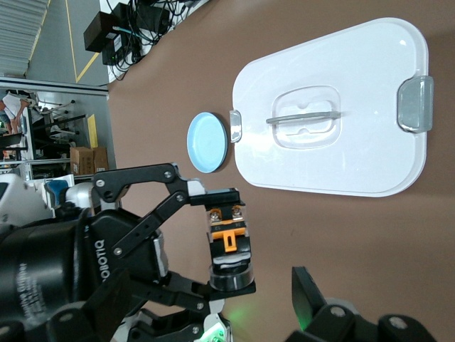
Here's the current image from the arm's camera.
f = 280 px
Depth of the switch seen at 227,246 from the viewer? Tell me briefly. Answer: Close to 19.9 cm.
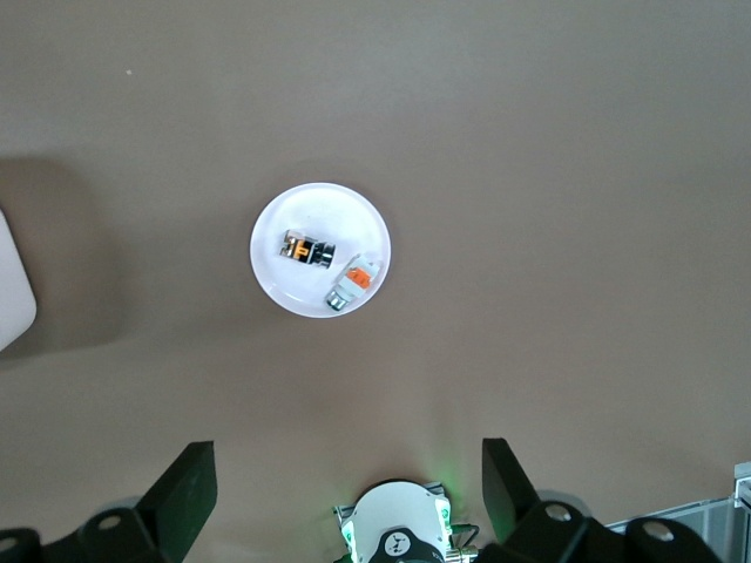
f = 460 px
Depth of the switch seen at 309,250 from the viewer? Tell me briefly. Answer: Close to 58.1 cm.
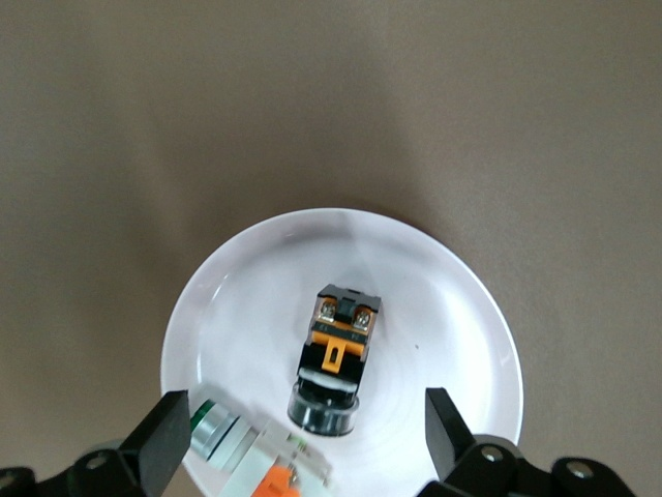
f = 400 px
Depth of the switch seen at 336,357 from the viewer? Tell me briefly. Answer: Close to 17.9 cm.
